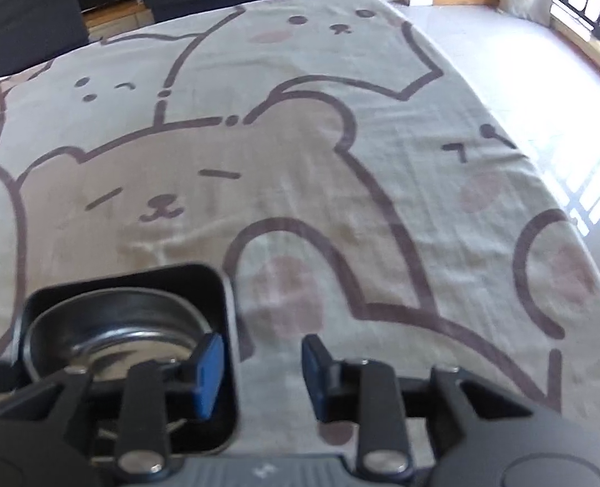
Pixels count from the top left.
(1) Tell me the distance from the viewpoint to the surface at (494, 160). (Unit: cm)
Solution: Roughly 32.0 centimetres.
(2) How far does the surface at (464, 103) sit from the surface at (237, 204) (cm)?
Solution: 24.1 centimetres or so.
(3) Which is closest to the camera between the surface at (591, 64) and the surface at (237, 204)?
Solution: Looks like the surface at (237, 204).
